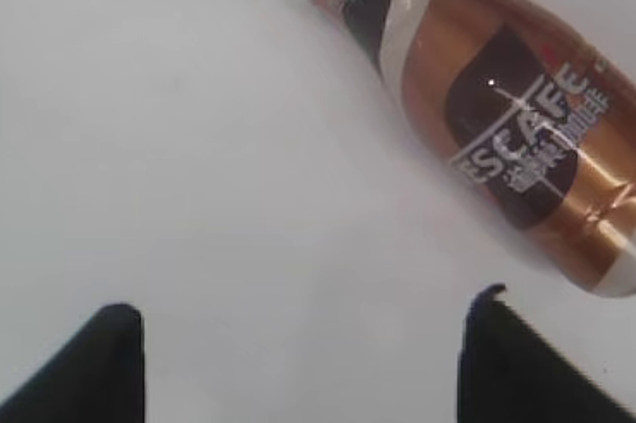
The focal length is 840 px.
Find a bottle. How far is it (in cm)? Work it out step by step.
Position in the image: (585, 167)
Edges: (420, 136), (539, 8)
Apparent span = sqrt((539 - 420)^2 + (136 - 8)^2) = 175 px
Physical span ≈ 5.2 cm
Depth = focal length * physical span / apparent span = 840 * 5.2 / 175 = 25.0 cm
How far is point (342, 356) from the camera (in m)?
0.294
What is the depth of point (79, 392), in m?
0.091
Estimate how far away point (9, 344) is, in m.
0.290
